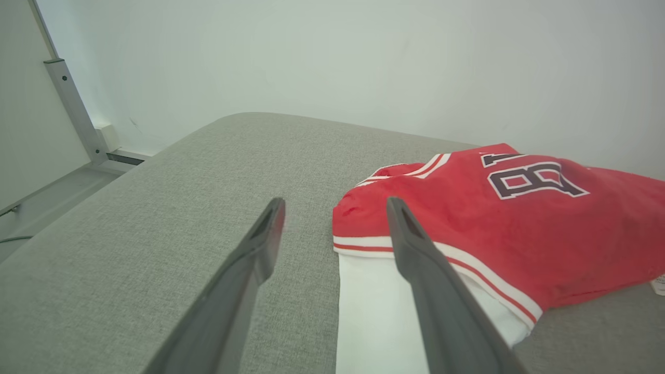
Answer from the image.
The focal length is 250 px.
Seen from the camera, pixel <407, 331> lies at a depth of one hundred seventy-two millimetres.
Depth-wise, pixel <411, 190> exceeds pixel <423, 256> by one hundred forty-three millimetres.
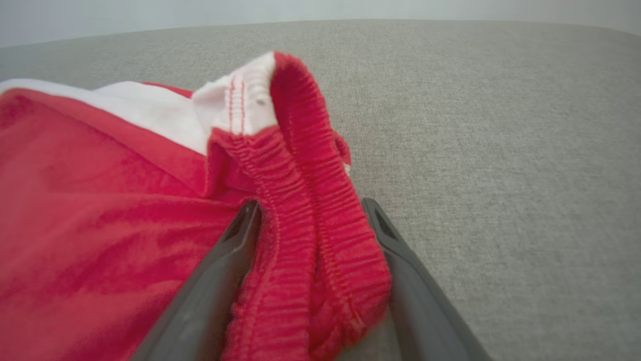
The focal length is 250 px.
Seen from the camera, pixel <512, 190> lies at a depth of one hundred six millimetres.
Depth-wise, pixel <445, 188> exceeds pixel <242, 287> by thirty-two millimetres.
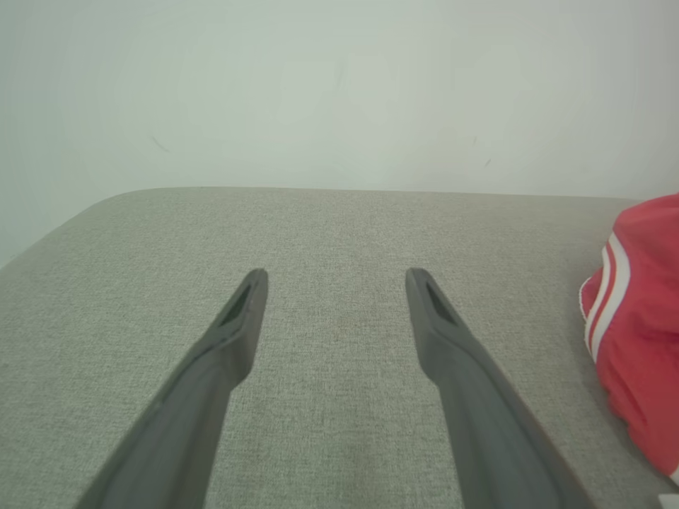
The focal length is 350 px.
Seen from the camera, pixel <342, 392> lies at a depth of one hundred ninety-four millimetres.
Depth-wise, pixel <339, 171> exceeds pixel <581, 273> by three hundred thirty-three millimetres.
